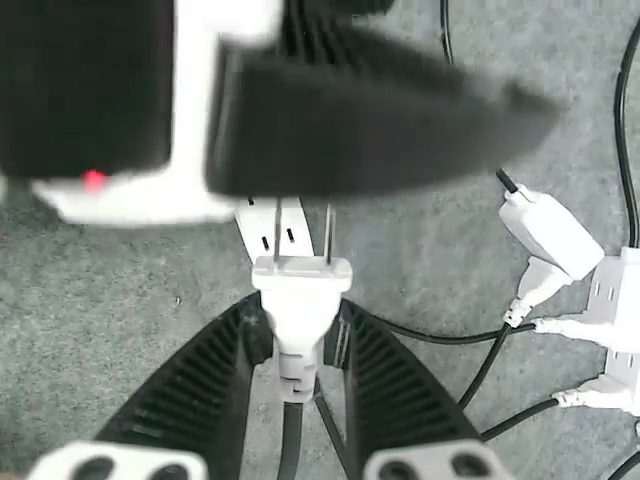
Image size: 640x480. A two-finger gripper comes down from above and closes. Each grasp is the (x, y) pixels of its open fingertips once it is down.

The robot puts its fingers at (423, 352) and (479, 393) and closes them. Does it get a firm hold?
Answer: No

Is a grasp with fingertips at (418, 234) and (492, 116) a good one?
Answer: No

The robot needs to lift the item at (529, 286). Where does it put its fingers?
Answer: [[486, 301], [526, 325]]

